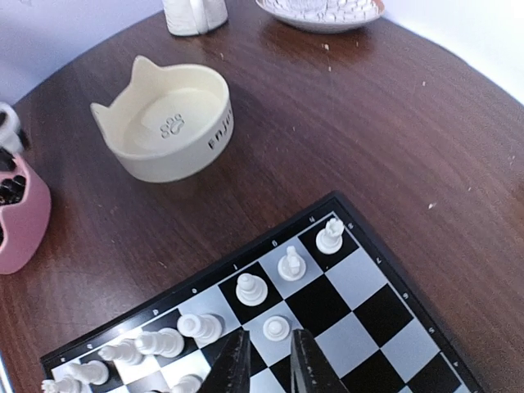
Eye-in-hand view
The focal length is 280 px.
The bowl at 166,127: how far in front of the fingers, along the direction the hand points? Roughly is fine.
Estimated 20 centimeters.
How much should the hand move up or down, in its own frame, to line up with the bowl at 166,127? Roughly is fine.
The up/down offset of the bowl at 166,127 from the tool axis, in the gripper's frame, is 4 centimeters up.
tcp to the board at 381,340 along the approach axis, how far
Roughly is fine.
Approx. 4 centimeters.
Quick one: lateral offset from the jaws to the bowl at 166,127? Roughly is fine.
Probably 10 centimeters to the left.
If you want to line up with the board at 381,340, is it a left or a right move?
Right.
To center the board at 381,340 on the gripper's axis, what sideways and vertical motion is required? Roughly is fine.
It's 7 centimeters to the right and 6 centimeters down.
